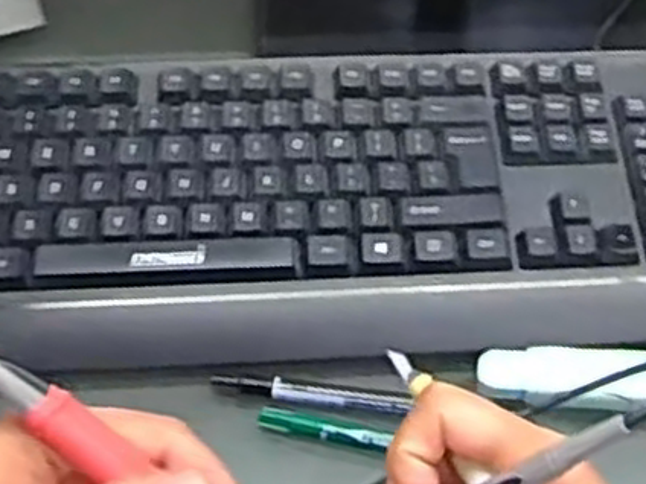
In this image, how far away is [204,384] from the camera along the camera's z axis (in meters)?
0.45

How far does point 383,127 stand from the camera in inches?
19.49

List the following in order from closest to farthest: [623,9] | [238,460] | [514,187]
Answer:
1. [238,460]
2. [514,187]
3. [623,9]

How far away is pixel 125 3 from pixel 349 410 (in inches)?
11.13

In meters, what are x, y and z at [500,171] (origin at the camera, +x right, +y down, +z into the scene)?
(0.083, -0.033, 0.481)

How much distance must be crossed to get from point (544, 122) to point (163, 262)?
19.3cm

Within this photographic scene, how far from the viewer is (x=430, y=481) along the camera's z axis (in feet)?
1.07

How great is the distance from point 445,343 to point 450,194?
0.234ft

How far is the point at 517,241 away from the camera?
466 millimetres

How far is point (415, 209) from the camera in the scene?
18.57 inches

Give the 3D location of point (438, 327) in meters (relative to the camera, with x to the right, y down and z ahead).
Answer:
(0.051, 0.038, 0.452)

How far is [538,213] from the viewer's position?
1.548 ft

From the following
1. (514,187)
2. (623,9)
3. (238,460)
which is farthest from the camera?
(623,9)

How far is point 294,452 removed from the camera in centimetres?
43.4

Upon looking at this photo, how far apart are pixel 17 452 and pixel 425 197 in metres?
0.23

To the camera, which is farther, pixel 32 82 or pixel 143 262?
pixel 32 82

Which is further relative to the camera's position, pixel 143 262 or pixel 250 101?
pixel 250 101

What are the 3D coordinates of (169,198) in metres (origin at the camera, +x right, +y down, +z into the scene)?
(-0.069, -0.019, 0.476)

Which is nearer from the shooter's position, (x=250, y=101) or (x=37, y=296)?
(x=37, y=296)

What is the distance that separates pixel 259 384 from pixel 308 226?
74mm

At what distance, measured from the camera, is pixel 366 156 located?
48.7 centimetres

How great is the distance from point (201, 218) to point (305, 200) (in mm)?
47

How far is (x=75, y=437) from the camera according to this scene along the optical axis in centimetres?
31.2
